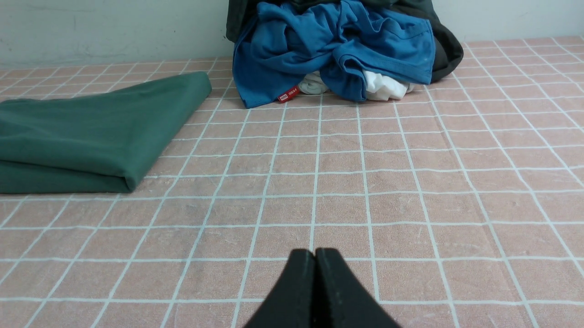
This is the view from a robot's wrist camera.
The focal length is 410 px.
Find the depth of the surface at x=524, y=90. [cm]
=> 52.5 cm
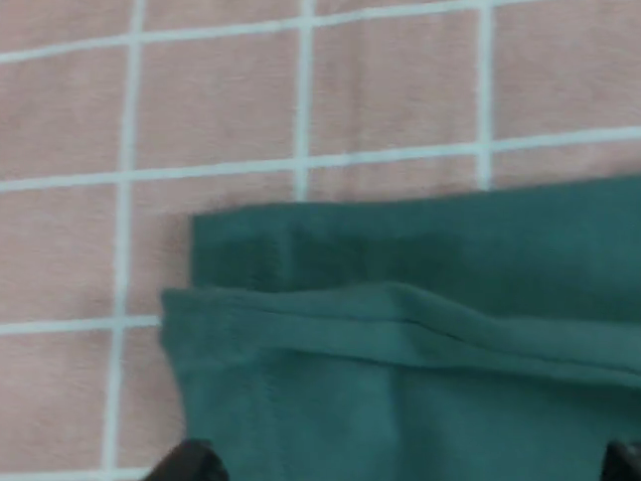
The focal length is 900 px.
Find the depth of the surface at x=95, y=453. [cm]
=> 23.4 cm
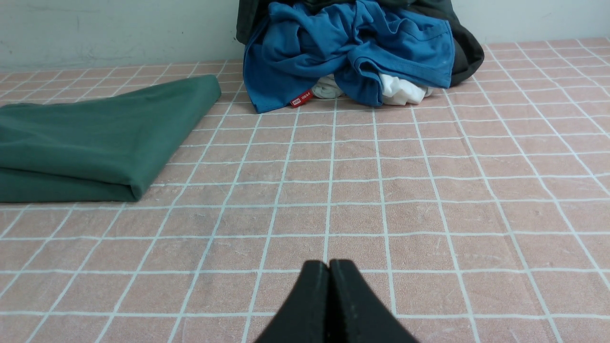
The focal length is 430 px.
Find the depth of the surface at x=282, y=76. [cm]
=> 56.1 cm
